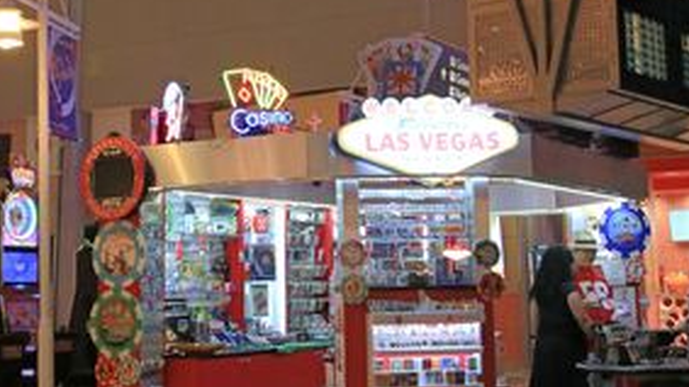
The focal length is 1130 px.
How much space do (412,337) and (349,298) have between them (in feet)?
1.61

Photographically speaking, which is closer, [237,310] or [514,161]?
[514,161]

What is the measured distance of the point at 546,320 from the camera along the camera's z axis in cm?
876

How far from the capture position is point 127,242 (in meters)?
8.14

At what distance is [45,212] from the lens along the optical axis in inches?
323

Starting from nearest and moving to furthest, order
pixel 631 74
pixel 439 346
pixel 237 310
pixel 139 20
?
pixel 631 74 < pixel 439 346 < pixel 237 310 < pixel 139 20

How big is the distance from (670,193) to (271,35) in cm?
640

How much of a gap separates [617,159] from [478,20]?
4134 mm

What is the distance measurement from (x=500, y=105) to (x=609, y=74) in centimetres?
59

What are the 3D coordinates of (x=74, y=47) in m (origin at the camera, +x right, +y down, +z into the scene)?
(-2.14, -1.15, 8.82)

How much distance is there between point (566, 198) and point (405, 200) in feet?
9.37

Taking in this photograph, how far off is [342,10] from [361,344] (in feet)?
27.4

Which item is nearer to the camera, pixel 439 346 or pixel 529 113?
pixel 529 113

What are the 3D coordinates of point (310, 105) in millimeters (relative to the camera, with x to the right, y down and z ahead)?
(-416, -1058, 13655)

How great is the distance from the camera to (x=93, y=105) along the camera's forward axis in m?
16.5

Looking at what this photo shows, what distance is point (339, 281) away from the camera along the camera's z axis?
7.59 meters

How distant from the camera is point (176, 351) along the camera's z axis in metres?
8.45

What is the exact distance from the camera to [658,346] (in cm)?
913

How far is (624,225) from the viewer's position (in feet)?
37.3

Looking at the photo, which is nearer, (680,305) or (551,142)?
(551,142)

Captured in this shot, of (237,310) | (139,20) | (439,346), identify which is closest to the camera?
(439,346)

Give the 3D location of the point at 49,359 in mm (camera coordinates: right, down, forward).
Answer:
(-2132, 1198, 8129)

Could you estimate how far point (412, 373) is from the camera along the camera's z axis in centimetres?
753
